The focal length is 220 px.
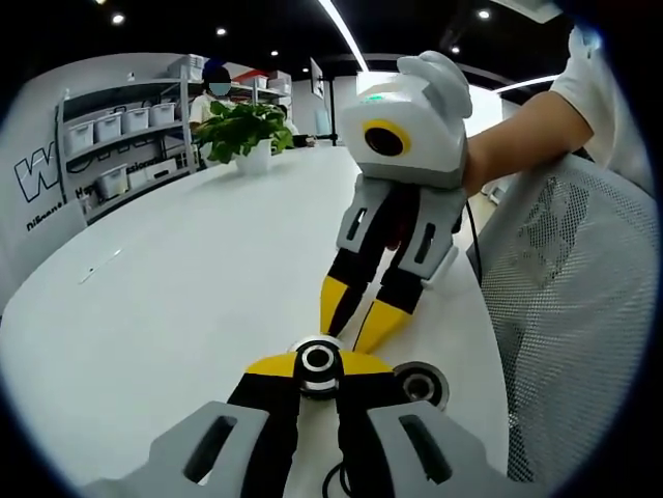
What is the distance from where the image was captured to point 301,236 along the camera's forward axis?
0.30m

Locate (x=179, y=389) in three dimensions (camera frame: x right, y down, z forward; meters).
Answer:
(-0.107, 0.099, 0.108)

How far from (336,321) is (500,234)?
229mm

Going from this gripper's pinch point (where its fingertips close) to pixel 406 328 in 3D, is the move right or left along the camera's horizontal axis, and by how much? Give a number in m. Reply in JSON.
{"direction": "right", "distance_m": 0.060}

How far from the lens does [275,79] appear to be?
3.21m

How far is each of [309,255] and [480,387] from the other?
222 millimetres

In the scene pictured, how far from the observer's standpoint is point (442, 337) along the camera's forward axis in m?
0.15

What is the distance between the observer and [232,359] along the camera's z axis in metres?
0.14

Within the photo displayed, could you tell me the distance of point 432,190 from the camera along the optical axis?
0.13 metres

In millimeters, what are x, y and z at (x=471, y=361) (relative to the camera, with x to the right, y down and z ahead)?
(110, 83, 125)

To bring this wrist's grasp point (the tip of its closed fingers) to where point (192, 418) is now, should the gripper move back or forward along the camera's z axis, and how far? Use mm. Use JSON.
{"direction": "back", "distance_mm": 71}

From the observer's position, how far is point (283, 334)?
16.2cm

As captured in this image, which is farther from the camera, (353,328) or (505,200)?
(505,200)

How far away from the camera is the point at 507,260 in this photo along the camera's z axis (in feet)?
0.62

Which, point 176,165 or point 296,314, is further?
point 176,165

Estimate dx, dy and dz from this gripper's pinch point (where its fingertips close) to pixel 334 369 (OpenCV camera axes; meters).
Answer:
(0.000, 0.012, 0.004)

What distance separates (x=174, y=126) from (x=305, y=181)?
204.5 centimetres

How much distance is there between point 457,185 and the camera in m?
0.12

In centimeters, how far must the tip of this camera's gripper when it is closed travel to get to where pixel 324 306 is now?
4.2

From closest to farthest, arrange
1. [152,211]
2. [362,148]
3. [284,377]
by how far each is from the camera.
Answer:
[284,377] → [362,148] → [152,211]

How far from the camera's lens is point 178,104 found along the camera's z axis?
164.8 centimetres

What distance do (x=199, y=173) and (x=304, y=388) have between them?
4.099ft

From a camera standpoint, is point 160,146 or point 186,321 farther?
point 160,146

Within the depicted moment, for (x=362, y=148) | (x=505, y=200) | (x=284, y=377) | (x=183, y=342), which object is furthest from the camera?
(x=505, y=200)

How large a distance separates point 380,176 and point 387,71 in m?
5.91

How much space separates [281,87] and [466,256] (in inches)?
179.84

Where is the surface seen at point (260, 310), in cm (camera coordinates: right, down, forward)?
(-6.0, 5.1, 18.3)
